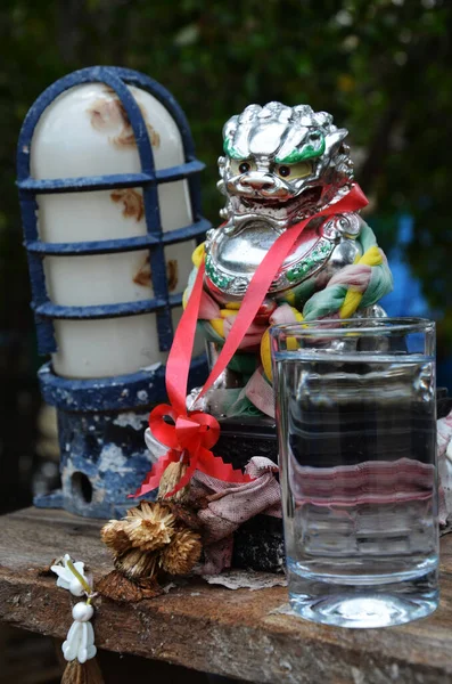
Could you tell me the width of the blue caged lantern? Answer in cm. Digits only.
8.1
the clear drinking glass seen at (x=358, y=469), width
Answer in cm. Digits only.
6.0
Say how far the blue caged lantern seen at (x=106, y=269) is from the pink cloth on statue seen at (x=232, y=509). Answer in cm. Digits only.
18.6
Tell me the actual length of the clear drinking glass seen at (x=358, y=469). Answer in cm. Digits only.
11.9
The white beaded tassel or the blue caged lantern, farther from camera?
blue caged lantern
